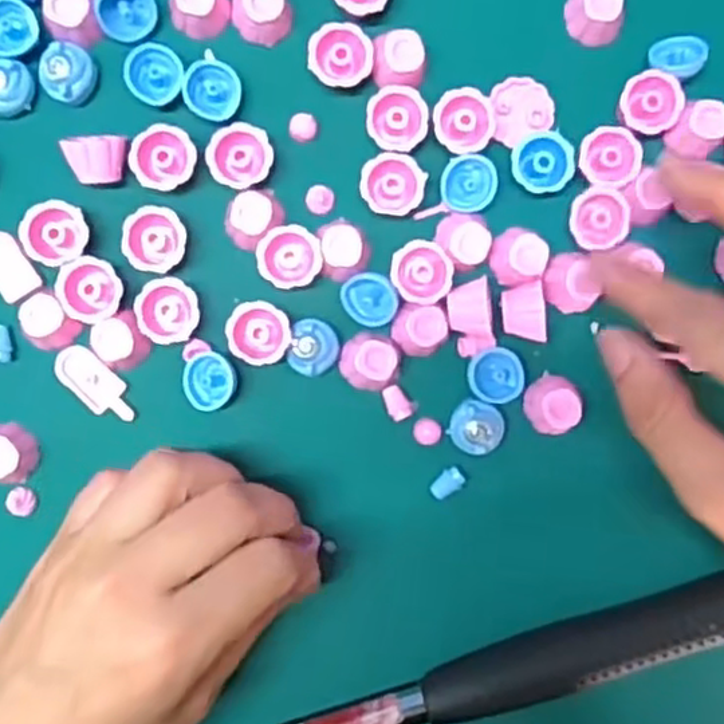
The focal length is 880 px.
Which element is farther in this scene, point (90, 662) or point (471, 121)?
point (471, 121)

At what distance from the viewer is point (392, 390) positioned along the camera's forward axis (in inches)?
11.97

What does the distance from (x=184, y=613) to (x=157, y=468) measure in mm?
44

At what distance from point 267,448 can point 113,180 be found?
103 millimetres

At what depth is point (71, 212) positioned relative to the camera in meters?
0.287

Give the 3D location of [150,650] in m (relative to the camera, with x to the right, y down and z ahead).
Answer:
(-0.056, 0.076, 0.230)

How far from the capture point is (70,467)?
300 millimetres

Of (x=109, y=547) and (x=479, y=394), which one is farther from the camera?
(x=479, y=394)

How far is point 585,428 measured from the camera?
0.312 metres

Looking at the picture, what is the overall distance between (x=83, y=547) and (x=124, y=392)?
6.9 cm

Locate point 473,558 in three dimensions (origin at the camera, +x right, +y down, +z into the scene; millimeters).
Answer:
(40, 69, 309)

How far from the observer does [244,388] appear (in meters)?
0.304

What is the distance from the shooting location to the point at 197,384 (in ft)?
0.979

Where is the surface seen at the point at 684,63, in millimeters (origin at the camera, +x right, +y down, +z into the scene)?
(109, -101, 301)

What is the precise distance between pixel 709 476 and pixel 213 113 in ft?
0.641

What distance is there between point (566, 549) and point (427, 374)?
0.080 m

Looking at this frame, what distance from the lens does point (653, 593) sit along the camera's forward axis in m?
0.308

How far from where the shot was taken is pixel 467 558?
308 mm

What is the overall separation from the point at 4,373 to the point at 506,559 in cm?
18.4

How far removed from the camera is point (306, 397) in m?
0.306
